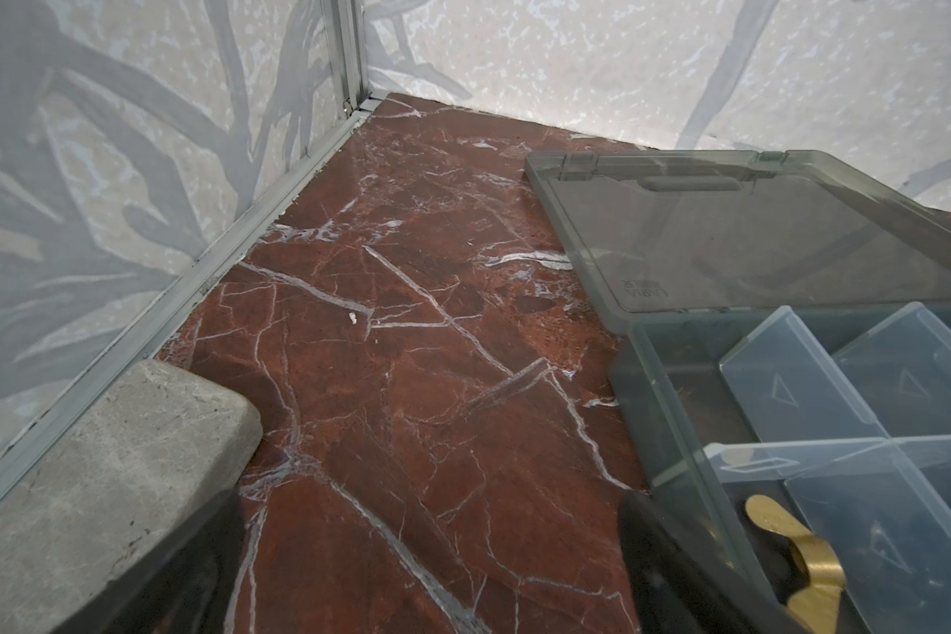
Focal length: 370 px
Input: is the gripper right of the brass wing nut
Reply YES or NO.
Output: NO
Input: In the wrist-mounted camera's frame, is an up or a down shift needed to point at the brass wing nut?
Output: down
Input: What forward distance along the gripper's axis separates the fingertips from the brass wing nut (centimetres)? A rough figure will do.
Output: 2
